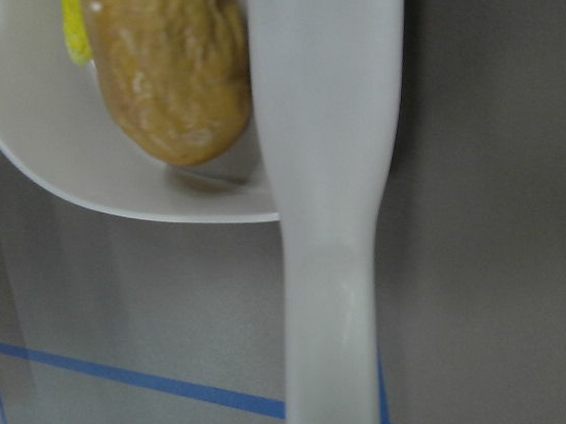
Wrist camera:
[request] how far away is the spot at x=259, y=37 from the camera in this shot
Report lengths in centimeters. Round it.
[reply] It's 13 cm away.
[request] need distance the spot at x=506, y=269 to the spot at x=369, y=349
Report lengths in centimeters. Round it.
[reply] approx 8 cm
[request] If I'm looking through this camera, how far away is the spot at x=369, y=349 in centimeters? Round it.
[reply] The spot at x=369, y=349 sits about 12 cm away.
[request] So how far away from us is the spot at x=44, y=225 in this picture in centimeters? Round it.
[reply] Close to 34 cm.
